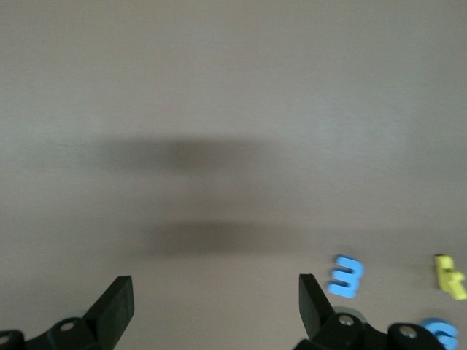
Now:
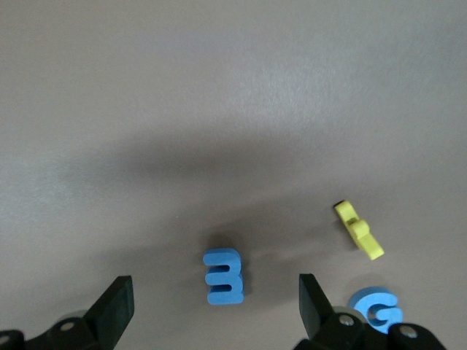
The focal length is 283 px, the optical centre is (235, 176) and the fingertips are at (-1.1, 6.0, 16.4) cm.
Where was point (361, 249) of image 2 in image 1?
[446, 290]
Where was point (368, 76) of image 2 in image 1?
out of view
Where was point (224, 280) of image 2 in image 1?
[345, 279]
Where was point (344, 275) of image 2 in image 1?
[419, 304]
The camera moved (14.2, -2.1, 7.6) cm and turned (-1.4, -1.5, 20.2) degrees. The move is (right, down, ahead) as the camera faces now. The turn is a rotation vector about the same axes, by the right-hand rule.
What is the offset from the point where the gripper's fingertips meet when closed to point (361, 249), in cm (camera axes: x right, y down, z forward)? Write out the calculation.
In image 1: (446, 290)
Lens distortion: small
With the camera's turn undone = (446, 290) rotated by (1.4, 1.5, -20.2) degrees = (482, 203)
Disparity in x = 482 - 361 = 121 px
Pixels from centre = 482 - 235 = 247 px
Depth = (focal length * move right - pixels from centre * move ahead) / disparity = (283 * 14.2 - 247 * 7.6) / 121 = (4018.6 - 1877.2) / 121 = 2141.4 / 121 = 17.7 cm
Right of the camera = (x - centre x) * depth / focal length = (361 - 235) * 17.7 / 283 = 7.9 cm
Down from the camera = (y - centre y) * depth / focal length = (249 - 176) * 17.7 / 283 = 4.6 cm
Offset = (right, down, depth) - fingertips = (7.9, 4.6, 17.7) - (-1.1, 6.0, 16.4) = (9.0, -1.4, 1.3) cm
Between the fingers? no
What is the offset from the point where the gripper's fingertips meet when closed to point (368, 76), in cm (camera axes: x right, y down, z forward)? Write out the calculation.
In image 1: out of view, so can't triangulate
Depth by eye: about 16.4 cm
Right of the camera = (x - centre x) * depth / focal length = (368 - 235) * 16.4 / 283 = 7.7 cm
Down from the camera = (y - centre y) * depth / focal length = (76 - 176) * 16.4 / 283 = -5.8 cm
Offset = (right, down, depth) - fingertips = (7.7, -5.8, 16.4) - (-1.1, 6.0, 16.4) = (8.8, -11.8, 0.0) cm
Between the fingers? no
